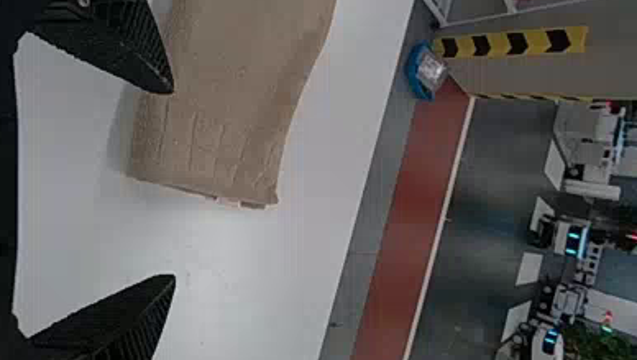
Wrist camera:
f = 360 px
closer to camera (the spot at (x=286, y=83) vs the spot at (x=547, y=189)) - The spot at (x=286, y=83).
point-to-point distance the spot at (x=286, y=83)–the spot at (x=312, y=176) - 0.12 metres.
the spot at (x=312, y=176) camera depth - 0.45 metres.
camera range to the spot at (x=427, y=346) - 3.22 metres.
the spot at (x=171, y=22) or the spot at (x=412, y=99) farther away - The spot at (x=412, y=99).
